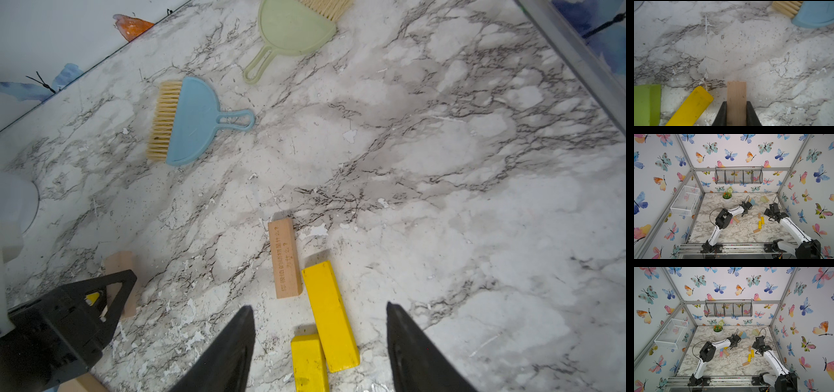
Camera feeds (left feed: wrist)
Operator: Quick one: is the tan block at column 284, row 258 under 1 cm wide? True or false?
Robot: false
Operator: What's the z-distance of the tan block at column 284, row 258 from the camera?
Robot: about 23.4 cm
